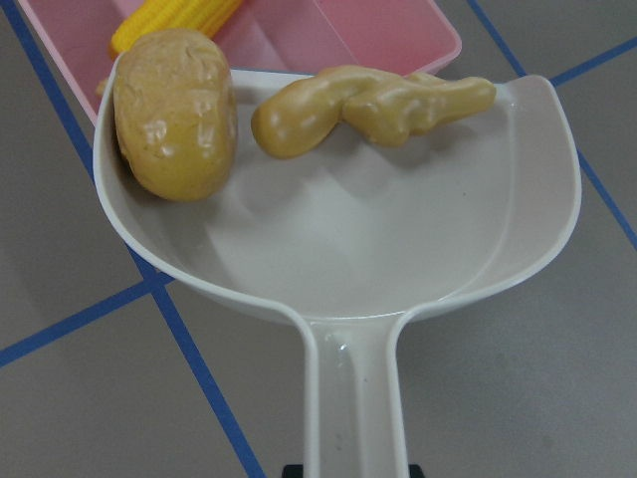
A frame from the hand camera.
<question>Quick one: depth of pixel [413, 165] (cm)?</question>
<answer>23.1 centimeters from the camera.</answer>
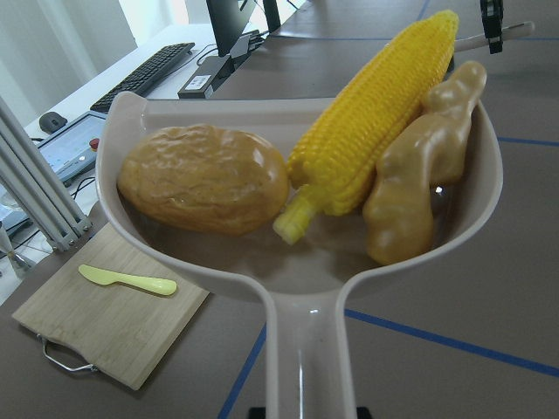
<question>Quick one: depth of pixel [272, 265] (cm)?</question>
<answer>20.9 centimeters from the camera.</answer>
